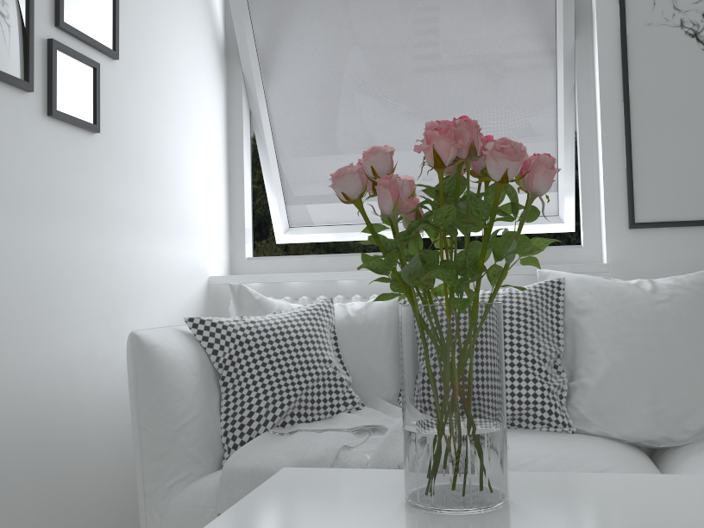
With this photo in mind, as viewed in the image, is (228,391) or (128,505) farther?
(128,505)

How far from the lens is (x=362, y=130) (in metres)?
3.14

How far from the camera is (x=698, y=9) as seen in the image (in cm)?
256

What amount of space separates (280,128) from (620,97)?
4.45 feet

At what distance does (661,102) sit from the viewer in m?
2.58

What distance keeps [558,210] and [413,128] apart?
0.69 m

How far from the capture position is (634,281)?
2271 millimetres

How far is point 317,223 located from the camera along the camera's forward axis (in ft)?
11.1

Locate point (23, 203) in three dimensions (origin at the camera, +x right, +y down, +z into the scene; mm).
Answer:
(-768, -143, 1810)

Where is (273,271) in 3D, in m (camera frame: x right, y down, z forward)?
(-0.31, 0.03, 3.02)

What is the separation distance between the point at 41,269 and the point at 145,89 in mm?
786

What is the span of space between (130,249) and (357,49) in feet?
4.12

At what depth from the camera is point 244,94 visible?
3.09 meters

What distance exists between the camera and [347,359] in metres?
2.30

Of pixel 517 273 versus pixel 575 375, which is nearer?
pixel 575 375

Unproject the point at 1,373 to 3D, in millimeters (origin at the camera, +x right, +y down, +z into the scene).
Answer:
(-775, 241, 1717)

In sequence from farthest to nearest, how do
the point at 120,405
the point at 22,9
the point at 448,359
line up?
the point at 120,405, the point at 22,9, the point at 448,359

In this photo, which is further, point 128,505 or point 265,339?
point 128,505

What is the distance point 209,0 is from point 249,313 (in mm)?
1349

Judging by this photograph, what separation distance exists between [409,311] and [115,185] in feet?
4.38

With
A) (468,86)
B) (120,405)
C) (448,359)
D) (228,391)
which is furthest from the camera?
(468,86)

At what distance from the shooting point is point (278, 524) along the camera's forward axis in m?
1.10

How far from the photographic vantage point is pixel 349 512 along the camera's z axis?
115cm
